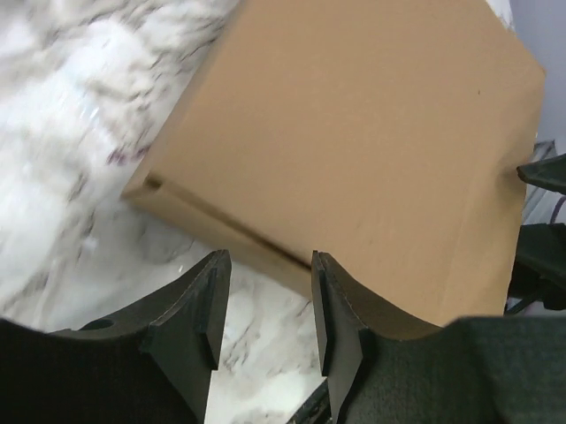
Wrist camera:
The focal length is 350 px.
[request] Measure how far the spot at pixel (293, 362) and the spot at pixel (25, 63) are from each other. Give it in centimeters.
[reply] 23.5 centimeters
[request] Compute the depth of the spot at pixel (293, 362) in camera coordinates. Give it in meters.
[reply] 0.249 meters
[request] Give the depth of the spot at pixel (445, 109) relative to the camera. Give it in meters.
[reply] 0.229 meters
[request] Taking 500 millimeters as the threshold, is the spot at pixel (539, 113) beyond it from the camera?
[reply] no
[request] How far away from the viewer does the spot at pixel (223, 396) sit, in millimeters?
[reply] 216 millimeters
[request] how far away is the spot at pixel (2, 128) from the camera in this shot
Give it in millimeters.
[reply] 153 millimeters
